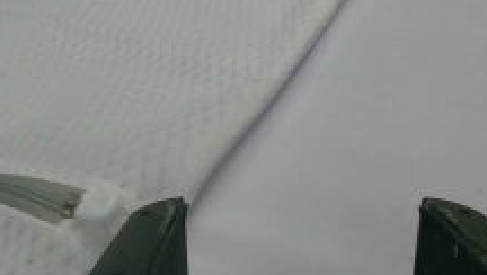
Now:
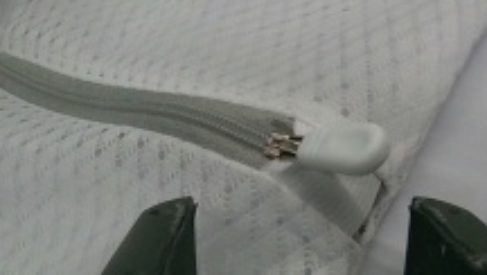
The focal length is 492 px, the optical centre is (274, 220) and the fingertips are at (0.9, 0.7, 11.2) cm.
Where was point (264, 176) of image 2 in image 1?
[58, 230]
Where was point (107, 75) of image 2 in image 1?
out of view
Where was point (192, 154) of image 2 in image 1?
[14, 216]
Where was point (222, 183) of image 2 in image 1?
[30, 235]
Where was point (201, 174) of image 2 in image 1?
[18, 230]
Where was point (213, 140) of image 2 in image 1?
[29, 207]
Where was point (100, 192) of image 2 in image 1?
out of view
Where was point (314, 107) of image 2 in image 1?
[100, 182]
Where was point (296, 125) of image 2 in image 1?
[84, 194]
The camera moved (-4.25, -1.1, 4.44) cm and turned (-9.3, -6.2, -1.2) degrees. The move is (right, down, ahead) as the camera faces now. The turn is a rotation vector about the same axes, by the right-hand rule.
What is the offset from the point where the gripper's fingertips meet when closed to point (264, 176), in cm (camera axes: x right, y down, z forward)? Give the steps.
Same point in image 1: (58, 230)
Lens distortion: small
With the camera's turn undone = (58, 230) rotated by (9.3, 6.2, 1.2) degrees = (118, 147)
Disparity in x = 118 - 264 = -146 px
Pixels from centre = 118 - 274 = -156 px
Depth = (focal length * move right - pixels from centre * move ahead) / disparity = (492 * (-4.25) - (-156) * 4.44) / (-146) = (-2091 - (-692.64)) / (-146) = -1398.36 / (-146) = 9.6 cm
Right of the camera = (x - centre x) * depth / focal length = (264 - 274) * 9.6 / 492 = -0.2 cm
Down from the camera = (y - centre y) * depth / focal length = (176 - 220) * 9.6 / 492 = -0.9 cm
From the fingertips = (right, down, depth) - fingertips = (-0.2, -0.9, 9.6) - (0.9, 0.7, 11.2) = (-1.1, -1.6, -1.6) cm
Between the fingers? no
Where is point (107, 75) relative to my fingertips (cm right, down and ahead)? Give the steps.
Same point in image 1: out of view, so can't triangulate
Depth ≈ 16.1 cm
Right of the camera = (x - centre x) * depth / focal length = (107 - 274) * 16.1 / 492 = -5.5 cm
Down from the camera = (y - centre y) * depth / focal length = (75 - 220) * 16.1 / 492 = -4.7 cm
From the fingertips = (right, down, depth) - fingertips = (-5.5, -4.7, 16.1) - (0.9, 0.7, 11.2) = (-6.4, -5.4, 4.9) cm
Between the fingers? no
